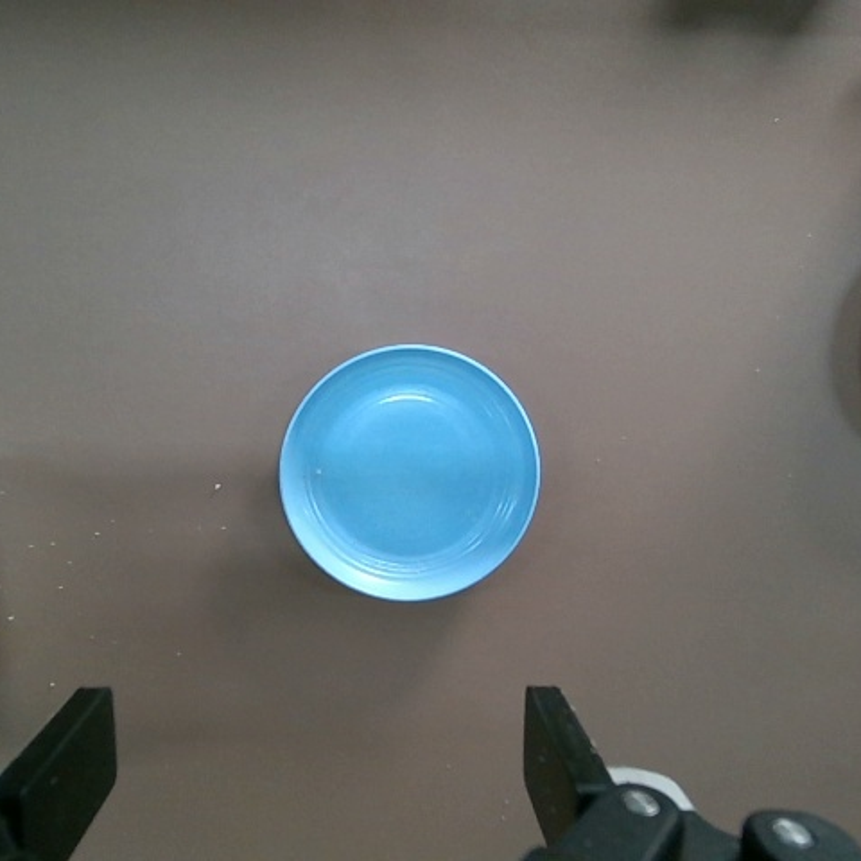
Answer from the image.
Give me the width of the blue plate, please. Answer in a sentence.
It's about 19.7 cm across.
